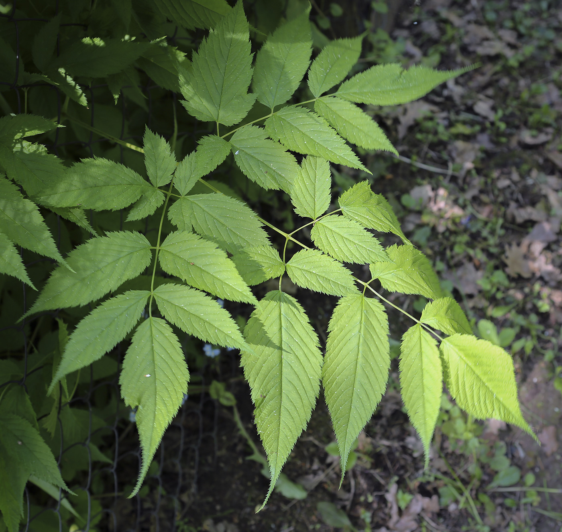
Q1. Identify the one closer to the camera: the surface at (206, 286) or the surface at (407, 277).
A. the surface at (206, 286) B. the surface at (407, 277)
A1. A

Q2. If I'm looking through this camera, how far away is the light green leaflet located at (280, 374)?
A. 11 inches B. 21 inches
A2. A

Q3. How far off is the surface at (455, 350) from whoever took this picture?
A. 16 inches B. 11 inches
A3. B

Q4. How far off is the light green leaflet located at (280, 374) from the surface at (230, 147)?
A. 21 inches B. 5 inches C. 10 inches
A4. B

